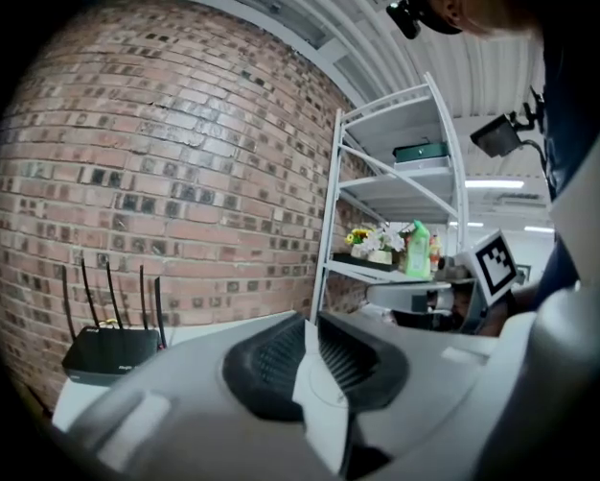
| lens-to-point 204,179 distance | 0.41 meters. |
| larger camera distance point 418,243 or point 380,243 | Point 380,243. |
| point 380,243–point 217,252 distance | 0.65 meters. |
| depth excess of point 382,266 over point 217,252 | 0.08 meters. |
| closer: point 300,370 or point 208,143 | Point 300,370. |
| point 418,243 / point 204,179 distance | 0.82 meters. |
